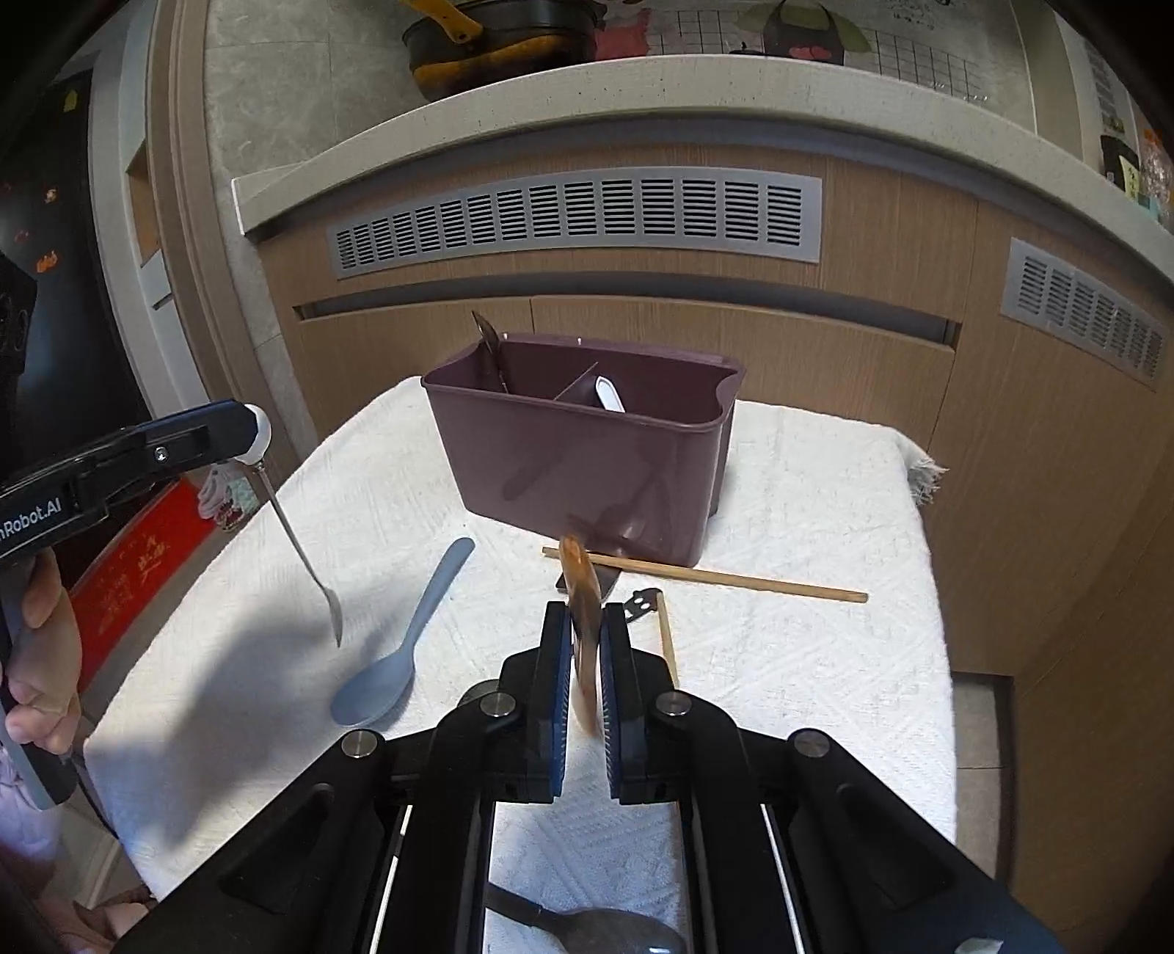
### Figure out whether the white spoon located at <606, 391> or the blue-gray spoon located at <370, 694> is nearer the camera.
The blue-gray spoon.

